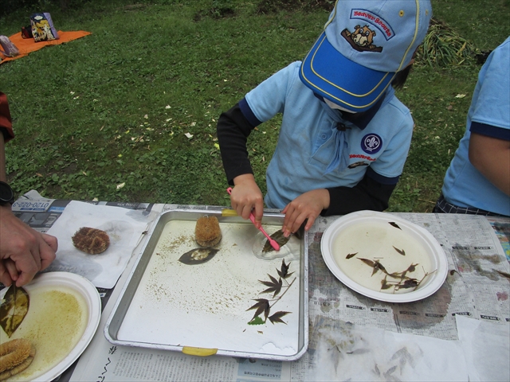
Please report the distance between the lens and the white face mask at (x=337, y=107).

72.3 cm.

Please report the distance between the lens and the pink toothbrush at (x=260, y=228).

81.4 cm.

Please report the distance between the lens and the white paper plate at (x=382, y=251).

78.6 cm.

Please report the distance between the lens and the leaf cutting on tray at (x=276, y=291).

73.3 cm.

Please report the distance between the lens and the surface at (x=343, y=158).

87.2 cm.

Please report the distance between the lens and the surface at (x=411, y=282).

73.2 cm.

